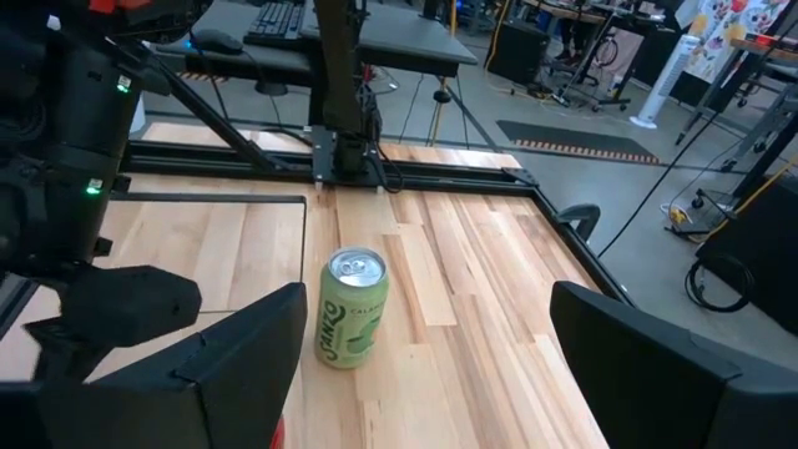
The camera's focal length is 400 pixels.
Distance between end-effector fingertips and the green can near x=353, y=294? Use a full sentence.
Right now, the green can near x=353, y=294 is 259 mm from the gripper tips.

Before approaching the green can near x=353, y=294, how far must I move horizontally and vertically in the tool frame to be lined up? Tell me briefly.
Move 50 mm left and 127 mm down.

